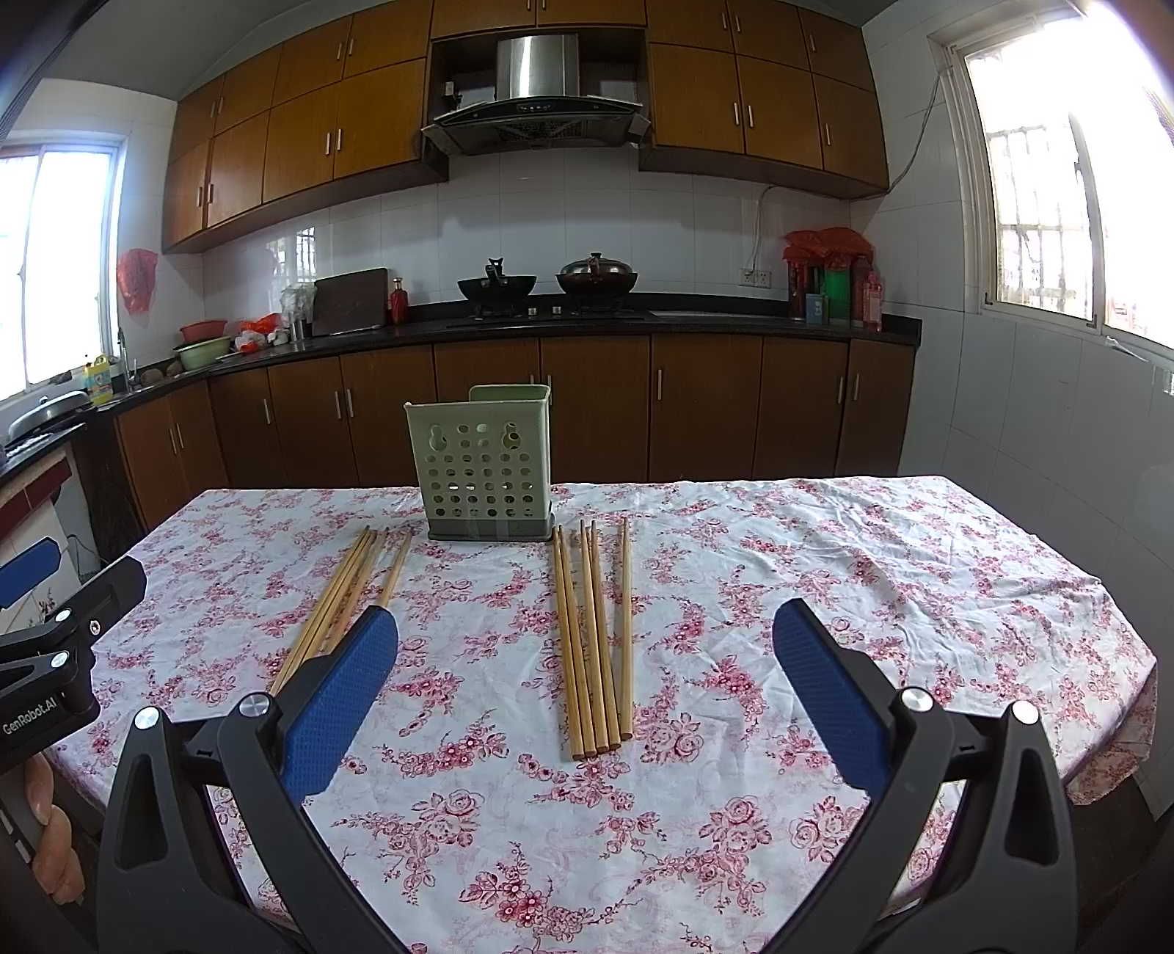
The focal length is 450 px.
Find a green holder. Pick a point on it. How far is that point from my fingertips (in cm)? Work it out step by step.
Where the fingertips would meet: at (590, 601), depth: about 12.9 cm
Green holder: at (481, 463), depth: about 41.8 cm
Ahead = object depth - fingertip depth = 41.8 - 12.9 = 28.9 cm
Right of the fingertips: about -9.9 cm
Down from the fingertips: about -4.9 cm
Total distance = sqrt(ahead^2 + right^2 + down^2) = sqrt(28.9^2 + (-9.9)^2 + (-4.9)^2) = 30.9 cm
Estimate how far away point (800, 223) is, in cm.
183.6
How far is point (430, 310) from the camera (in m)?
1.953
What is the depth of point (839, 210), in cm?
179.6
